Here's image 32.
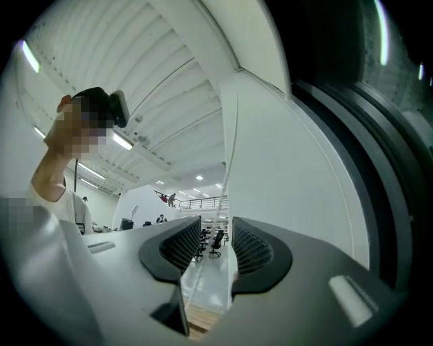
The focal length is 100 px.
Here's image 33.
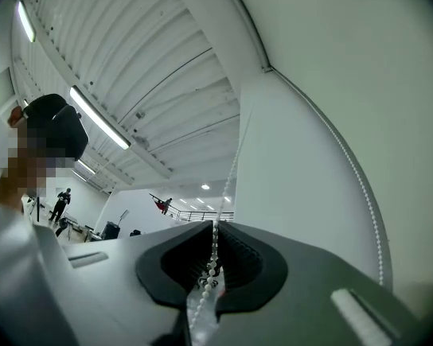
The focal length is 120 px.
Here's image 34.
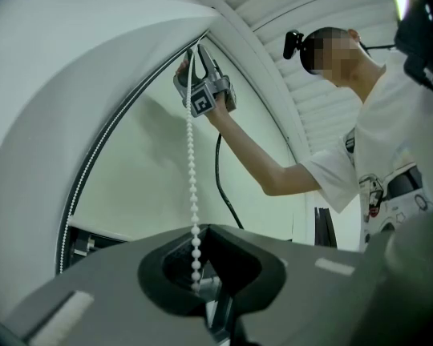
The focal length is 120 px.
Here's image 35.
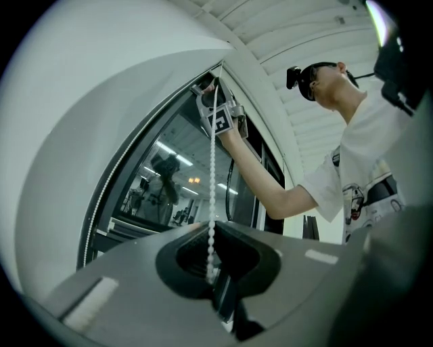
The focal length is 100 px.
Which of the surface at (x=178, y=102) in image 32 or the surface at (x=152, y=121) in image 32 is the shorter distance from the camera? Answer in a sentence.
That would be the surface at (x=178, y=102) in image 32.
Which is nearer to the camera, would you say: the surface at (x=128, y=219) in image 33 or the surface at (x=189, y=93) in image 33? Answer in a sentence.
That would be the surface at (x=189, y=93) in image 33.
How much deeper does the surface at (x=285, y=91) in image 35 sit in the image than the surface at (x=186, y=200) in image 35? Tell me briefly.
0.58 m, approximately.
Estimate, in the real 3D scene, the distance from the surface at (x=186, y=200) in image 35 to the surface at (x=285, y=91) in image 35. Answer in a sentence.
The distance is about 1.69 m.
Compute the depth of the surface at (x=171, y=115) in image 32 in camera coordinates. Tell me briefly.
1.33 m.
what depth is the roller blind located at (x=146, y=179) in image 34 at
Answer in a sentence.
It's about 0.27 m away.
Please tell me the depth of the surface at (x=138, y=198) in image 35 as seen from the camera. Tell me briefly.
Approximately 0.28 m.
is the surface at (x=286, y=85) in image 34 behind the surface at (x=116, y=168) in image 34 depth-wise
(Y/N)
Y.
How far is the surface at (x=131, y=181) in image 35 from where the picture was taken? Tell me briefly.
0.26 m, roughly.
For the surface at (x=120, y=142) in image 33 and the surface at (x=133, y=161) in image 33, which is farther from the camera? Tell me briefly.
Farther: the surface at (x=133, y=161) in image 33
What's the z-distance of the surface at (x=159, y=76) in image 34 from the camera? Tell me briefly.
About 0.34 m.
